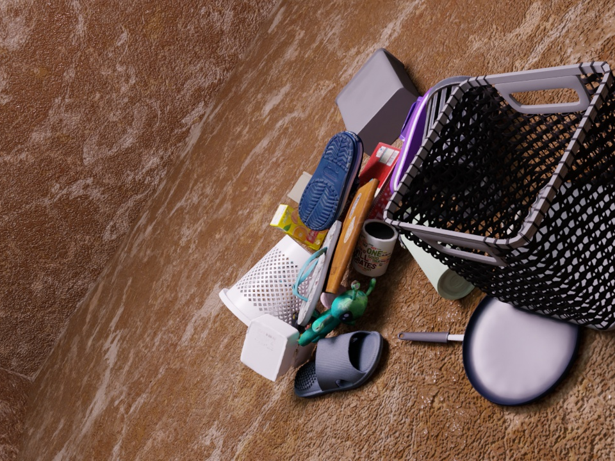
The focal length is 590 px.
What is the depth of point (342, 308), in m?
1.116
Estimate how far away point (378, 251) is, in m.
1.149
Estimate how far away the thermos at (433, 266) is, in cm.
106.7
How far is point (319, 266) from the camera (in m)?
1.187
